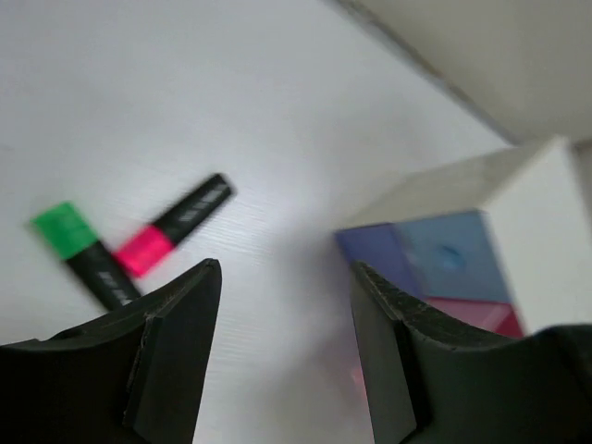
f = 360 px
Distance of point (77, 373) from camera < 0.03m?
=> no
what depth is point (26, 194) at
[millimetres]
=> 241mm
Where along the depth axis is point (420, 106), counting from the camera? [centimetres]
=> 50cm
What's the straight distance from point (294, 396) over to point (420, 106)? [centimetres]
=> 40cm
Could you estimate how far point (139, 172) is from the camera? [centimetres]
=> 28cm
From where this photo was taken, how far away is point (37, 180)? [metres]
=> 0.24m
